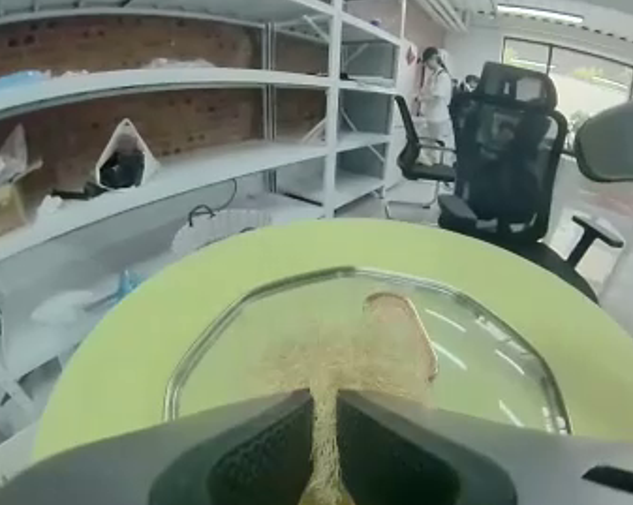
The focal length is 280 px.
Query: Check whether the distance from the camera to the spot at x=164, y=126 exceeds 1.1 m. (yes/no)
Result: yes
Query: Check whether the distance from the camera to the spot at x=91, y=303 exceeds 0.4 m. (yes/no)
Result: yes
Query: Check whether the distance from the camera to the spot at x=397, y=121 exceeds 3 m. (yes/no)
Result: no
